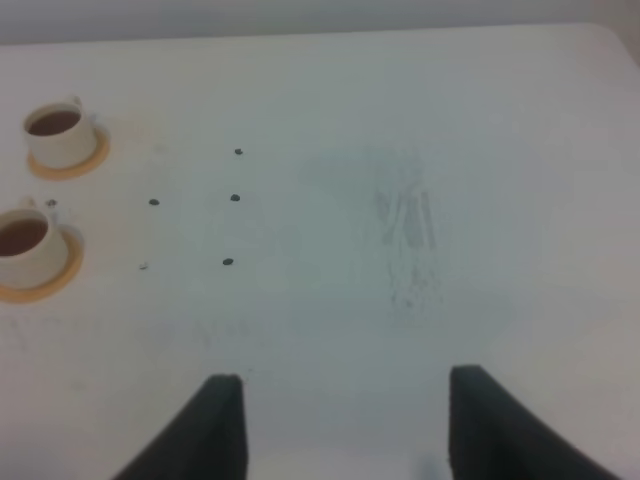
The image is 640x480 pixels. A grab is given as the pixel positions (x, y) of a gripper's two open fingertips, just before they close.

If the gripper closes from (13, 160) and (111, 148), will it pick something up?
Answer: Yes

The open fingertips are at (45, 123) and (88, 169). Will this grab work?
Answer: Yes

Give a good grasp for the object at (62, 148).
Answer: [[19, 160], [107, 131]]

